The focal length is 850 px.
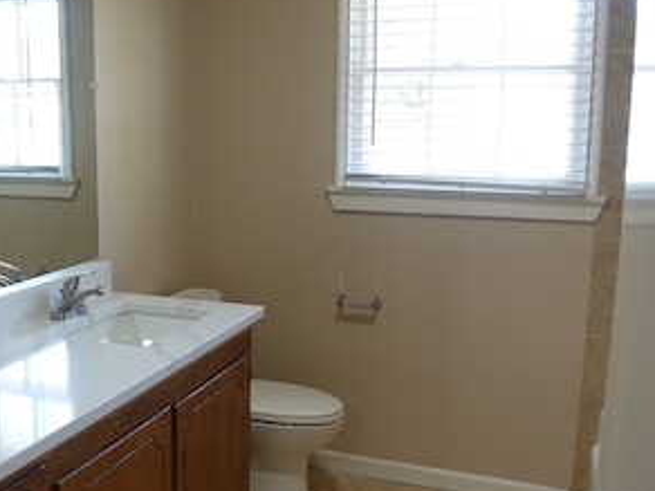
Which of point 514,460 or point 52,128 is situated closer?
point 52,128

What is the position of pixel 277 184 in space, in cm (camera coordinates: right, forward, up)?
(-21, 349, 25)

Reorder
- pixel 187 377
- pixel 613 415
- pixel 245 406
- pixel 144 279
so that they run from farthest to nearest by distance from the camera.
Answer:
pixel 144 279
pixel 245 406
pixel 187 377
pixel 613 415

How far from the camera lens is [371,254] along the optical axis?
11.3 ft

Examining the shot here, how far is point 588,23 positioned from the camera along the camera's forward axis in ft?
10.2

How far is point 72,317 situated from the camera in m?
2.54

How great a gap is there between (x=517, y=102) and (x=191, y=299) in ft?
4.44

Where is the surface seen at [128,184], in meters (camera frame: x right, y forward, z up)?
(-0.72, 3.03, 0.22)

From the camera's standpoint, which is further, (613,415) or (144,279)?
(144,279)

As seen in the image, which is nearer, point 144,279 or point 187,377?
point 187,377

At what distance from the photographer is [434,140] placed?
3326 mm

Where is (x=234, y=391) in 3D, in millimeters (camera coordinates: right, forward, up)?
(-281, 2556, -439)

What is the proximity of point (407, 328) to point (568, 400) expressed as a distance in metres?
0.63

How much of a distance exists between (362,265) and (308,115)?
2.06ft

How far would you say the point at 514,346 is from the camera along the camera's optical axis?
3.37m

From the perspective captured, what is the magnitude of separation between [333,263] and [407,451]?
821 mm

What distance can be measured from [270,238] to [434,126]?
2.55 ft

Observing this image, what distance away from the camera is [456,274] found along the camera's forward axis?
337cm

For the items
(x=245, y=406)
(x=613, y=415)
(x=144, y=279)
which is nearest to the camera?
(x=613, y=415)

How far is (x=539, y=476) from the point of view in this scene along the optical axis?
135 inches

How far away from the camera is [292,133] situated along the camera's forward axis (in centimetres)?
344

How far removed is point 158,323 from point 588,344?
63.2 inches

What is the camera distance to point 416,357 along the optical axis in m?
3.47
